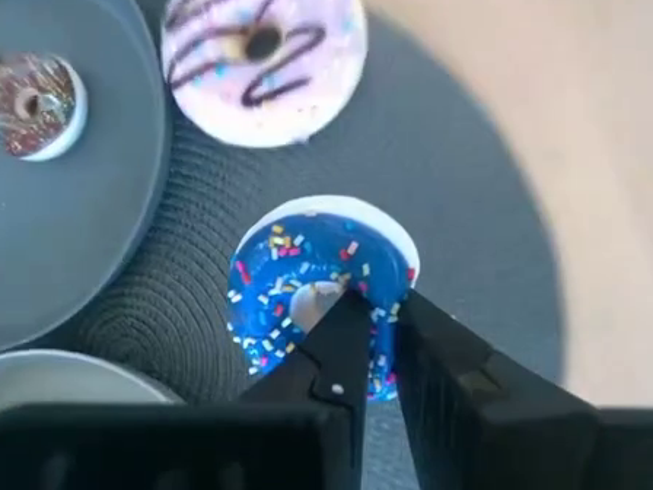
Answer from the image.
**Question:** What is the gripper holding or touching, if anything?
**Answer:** It appears to be gripping the blue donut

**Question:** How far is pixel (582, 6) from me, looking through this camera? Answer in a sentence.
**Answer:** It's roughly 7.3 in from the lens.

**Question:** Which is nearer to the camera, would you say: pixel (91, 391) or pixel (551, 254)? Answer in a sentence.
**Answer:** The nearer one is pixel (551, 254).

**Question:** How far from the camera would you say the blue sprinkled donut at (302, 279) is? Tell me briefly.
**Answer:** Depth: 4.0 in.

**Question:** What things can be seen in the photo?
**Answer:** Three donuts, two dishes, a round dark placemat, black gripper jaws

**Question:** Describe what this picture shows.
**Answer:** A black gripper reaches toward a blue donut with colourful sprinkles on a dark round placemat, with a pink donut and a plate holding a brown donut nearby.

